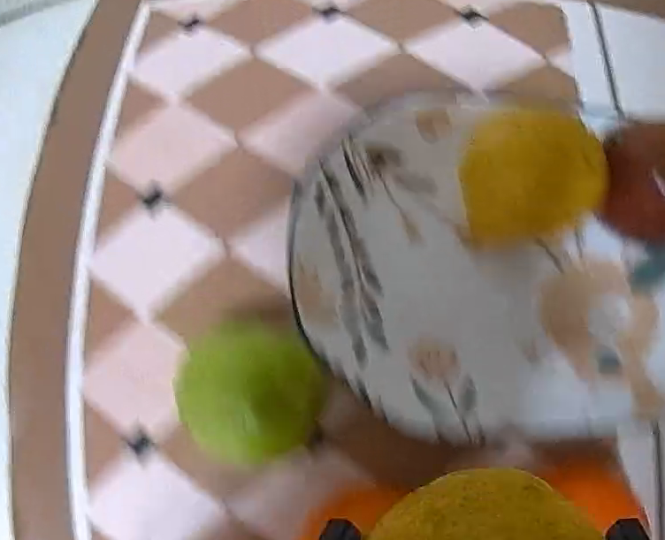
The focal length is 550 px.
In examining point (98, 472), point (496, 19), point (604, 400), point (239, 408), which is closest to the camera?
point (239, 408)

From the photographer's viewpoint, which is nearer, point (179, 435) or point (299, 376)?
point (299, 376)

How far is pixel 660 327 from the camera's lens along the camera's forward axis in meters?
0.228

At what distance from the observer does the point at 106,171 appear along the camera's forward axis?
27.9 centimetres

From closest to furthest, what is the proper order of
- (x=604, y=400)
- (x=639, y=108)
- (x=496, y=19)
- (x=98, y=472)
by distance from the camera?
1. (x=604, y=400)
2. (x=98, y=472)
3. (x=639, y=108)
4. (x=496, y=19)

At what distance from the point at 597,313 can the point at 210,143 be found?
0.701 ft

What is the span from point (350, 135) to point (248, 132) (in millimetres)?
65

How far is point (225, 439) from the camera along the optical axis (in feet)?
0.631

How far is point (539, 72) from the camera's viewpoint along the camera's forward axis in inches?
11.20

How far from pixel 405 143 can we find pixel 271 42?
112 millimetres

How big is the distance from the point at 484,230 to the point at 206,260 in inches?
5.12

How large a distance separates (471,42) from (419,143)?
0.090 metres

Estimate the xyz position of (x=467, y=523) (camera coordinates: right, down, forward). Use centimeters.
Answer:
(2.2, 4.3, 8.2)

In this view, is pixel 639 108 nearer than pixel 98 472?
No

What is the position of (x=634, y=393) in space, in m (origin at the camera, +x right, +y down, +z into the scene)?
(0.135, 0.053, 0.212)

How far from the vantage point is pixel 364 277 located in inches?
9.49

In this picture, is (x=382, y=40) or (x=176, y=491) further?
(x=382, y=40)

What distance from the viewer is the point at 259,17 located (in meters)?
0.305

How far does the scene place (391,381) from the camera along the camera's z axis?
8.58 inches

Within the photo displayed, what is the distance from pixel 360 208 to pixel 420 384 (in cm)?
8.5

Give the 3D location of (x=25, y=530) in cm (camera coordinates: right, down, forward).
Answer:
(-17.0, 11.8, 22.6)

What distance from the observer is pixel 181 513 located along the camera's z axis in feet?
0.738

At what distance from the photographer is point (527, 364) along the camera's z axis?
0.741ft
